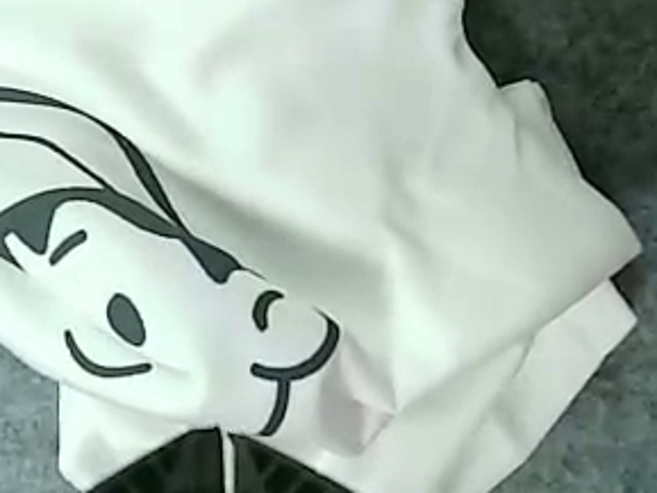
| depth at the white shirt at column 194, row 30 | 8 inches |
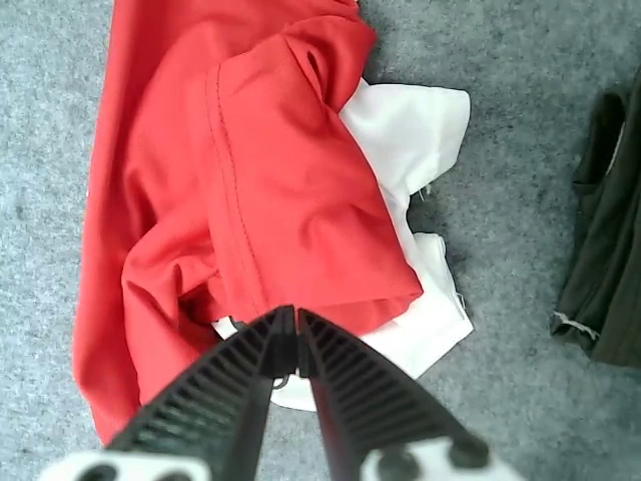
| depth at the crumpled red shirt at column 241, row 170 | 7 inches |
